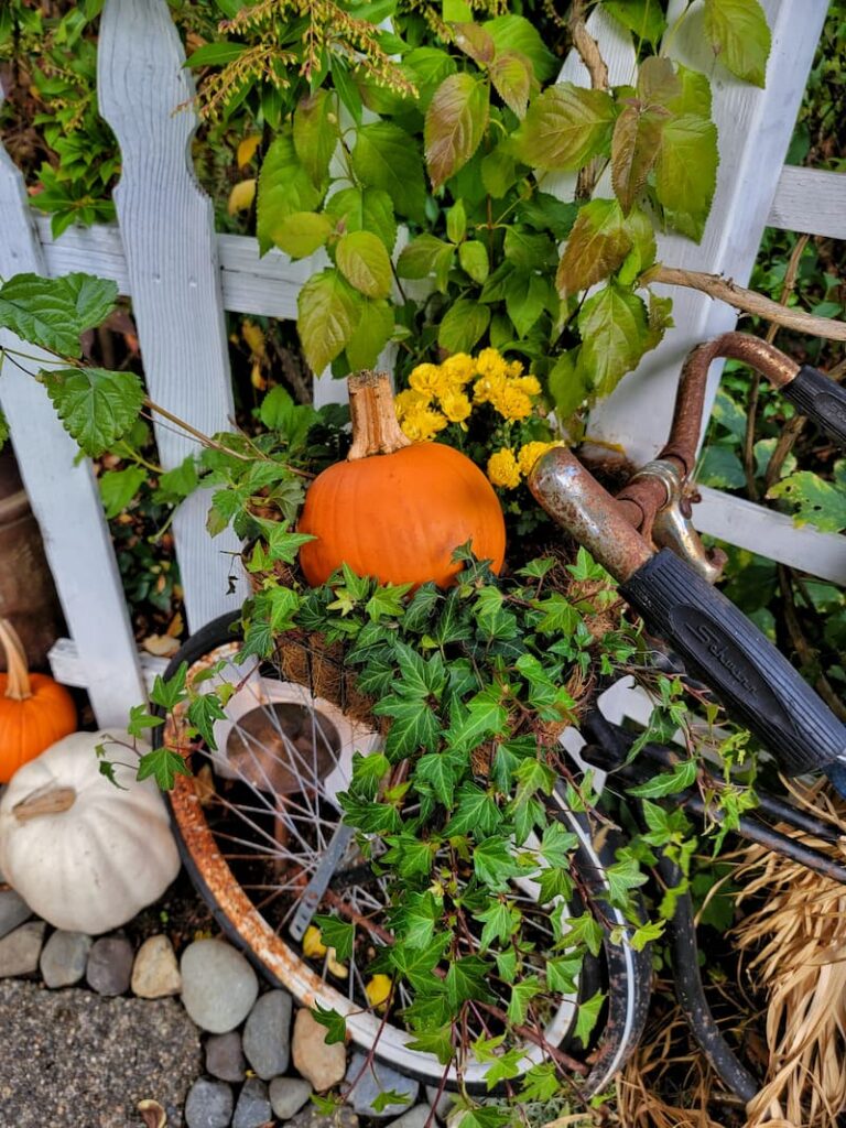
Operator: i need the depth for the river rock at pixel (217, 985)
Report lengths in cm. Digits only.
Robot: 126
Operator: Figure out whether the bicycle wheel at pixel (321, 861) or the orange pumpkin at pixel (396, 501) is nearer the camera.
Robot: orange pumpkin
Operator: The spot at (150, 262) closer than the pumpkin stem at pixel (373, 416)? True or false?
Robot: False
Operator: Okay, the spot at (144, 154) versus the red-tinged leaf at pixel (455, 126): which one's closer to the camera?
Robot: red-tinged leaf at pixel (455, 126)
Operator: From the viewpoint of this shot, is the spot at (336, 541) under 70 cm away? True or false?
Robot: False
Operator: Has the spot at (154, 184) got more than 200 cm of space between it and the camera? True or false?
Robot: False
